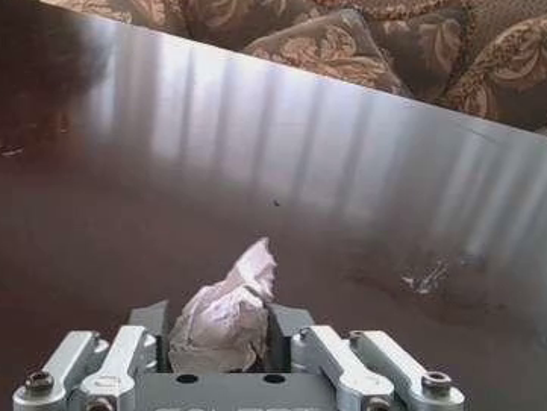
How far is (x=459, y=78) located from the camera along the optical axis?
141.3cm

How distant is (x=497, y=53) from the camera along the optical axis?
4.396ft

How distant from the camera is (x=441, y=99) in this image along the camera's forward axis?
4.646 ft

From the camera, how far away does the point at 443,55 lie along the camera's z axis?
140.6 centimetres

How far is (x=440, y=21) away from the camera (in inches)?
55.28

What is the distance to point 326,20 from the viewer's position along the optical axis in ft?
4.576

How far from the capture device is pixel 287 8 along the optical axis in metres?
1.449
